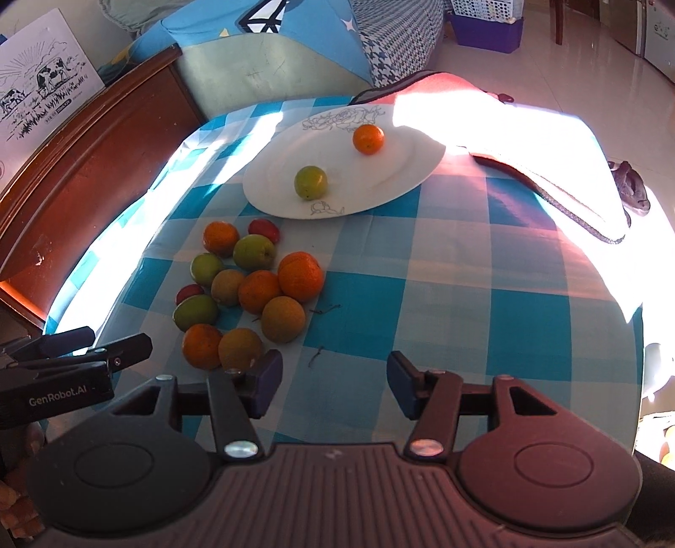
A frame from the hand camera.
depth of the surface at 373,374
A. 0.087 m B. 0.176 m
B.

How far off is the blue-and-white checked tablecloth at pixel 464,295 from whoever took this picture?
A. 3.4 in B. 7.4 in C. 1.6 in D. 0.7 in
B.

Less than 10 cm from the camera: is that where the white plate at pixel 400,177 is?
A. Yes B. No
B.

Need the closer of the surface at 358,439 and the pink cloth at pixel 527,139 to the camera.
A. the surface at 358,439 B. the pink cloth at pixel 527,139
A.

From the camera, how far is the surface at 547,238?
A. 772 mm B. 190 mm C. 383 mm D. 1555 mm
B.

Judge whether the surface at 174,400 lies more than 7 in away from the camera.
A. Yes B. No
B.

